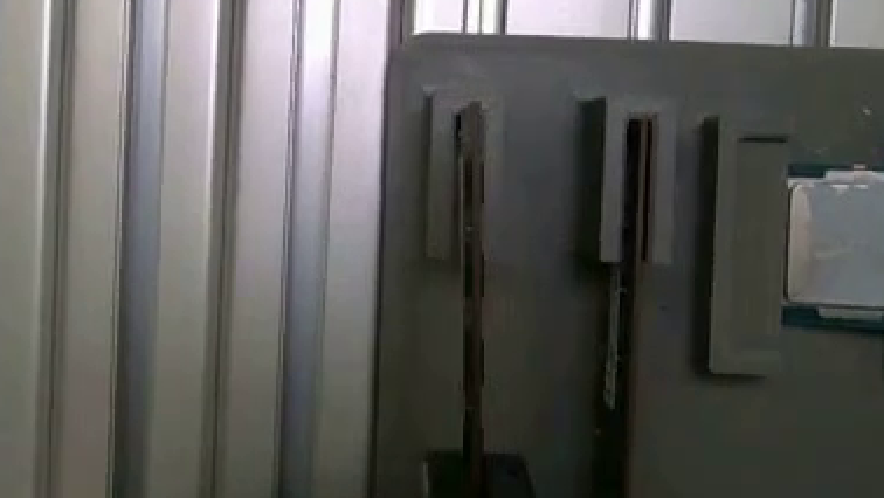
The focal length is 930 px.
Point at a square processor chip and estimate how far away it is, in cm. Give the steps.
Pixel: (864, 265)
Opposite edges: (861, 329), (868, 168)
Size in the image = sqrt((868 - 861)^2 + (329 - 168)^2) = 161 px
Physical size ≈ 3.7 cm
Distance from the camera = focal length * physical size / size in the image = 930 * 3.7 / 161 = 21.4 cm
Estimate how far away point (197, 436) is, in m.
0.220
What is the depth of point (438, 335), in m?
0.212
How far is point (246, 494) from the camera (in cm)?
22.1
